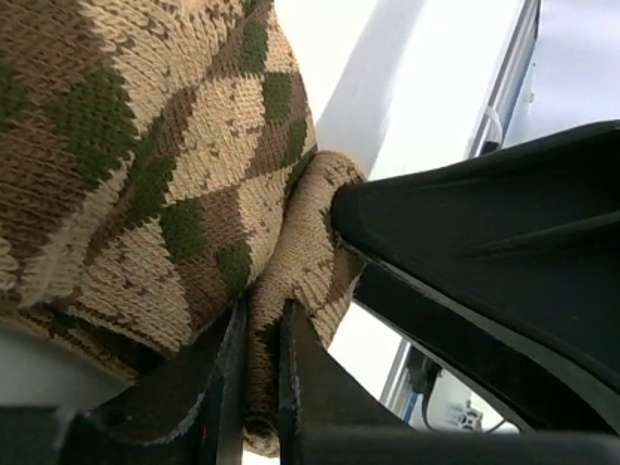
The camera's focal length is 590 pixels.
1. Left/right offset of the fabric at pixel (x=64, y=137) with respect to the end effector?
left: 2.4 centimetres
